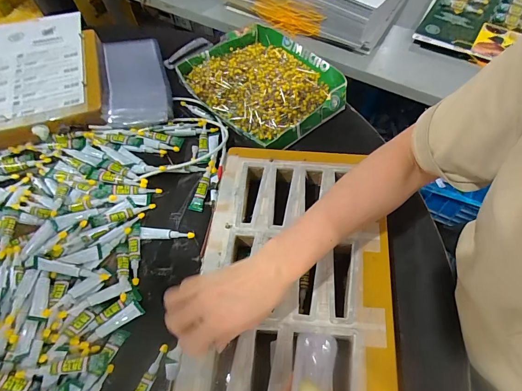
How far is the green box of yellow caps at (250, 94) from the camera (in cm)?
56.9
